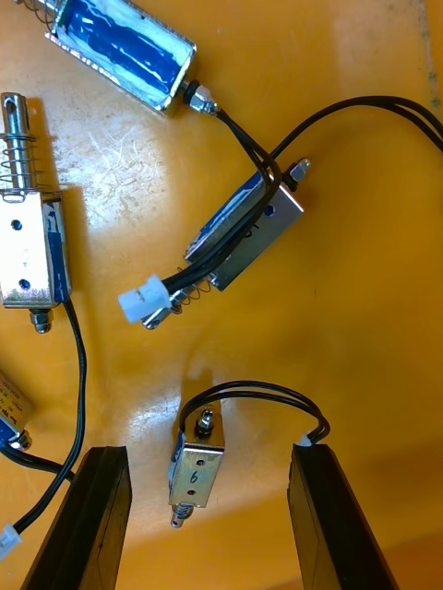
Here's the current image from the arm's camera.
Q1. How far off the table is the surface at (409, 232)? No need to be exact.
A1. roughly 0 cm

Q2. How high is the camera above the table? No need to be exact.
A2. roughly 11 cm

